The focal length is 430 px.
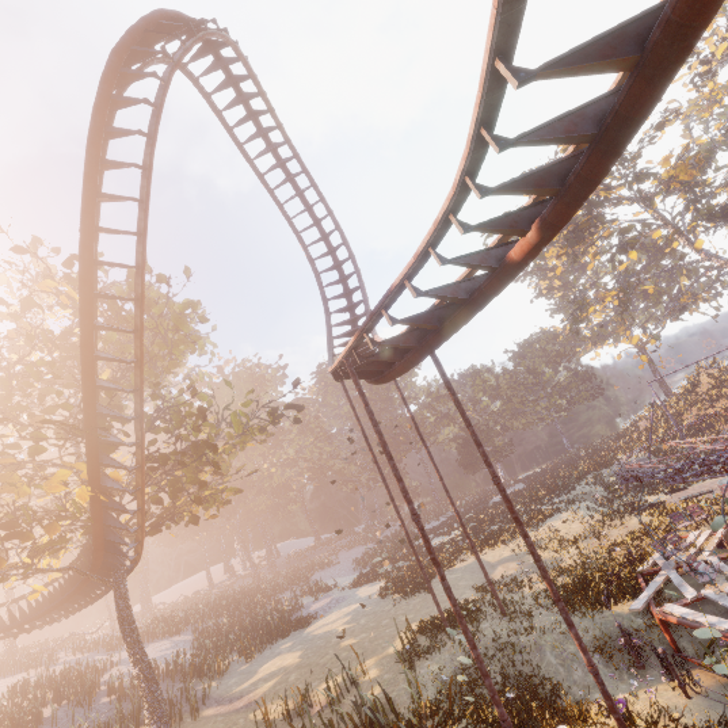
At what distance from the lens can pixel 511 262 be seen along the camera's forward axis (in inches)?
267

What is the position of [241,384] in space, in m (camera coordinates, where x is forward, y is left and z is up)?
(70.17, 20.03, -3.28)

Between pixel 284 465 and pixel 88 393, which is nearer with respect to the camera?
pixel 88 393

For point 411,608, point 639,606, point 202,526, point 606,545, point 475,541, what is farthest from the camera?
point 202,526

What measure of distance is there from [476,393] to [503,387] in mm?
6200

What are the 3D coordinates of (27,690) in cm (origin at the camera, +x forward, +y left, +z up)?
(2699, 2131, -2064)

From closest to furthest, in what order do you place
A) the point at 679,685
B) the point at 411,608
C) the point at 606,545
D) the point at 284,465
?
1. the point at 679,685
2. the point at 606,545
3. the point at 411,608
4. the point at 284,465

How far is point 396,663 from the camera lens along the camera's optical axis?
51.5ft

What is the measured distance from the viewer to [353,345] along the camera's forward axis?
31.5 ft

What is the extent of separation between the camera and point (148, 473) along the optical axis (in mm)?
16089

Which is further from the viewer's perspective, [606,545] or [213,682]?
[213,682]

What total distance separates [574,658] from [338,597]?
23456 millimetres

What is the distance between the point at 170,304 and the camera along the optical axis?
59.2 ft

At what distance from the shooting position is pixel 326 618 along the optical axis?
27263 mm

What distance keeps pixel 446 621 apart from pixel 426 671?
7.80 feet

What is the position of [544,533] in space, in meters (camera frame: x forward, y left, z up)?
(25.47, -10.36, -9.78)

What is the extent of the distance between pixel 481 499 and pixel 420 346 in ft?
156

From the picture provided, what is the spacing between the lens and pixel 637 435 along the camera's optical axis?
151ft

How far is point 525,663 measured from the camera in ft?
43.5

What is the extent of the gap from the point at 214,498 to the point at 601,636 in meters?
17.4

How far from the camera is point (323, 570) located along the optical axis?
2146 inches

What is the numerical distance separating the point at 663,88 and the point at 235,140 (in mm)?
19184

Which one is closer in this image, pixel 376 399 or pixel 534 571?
pixel 534 571
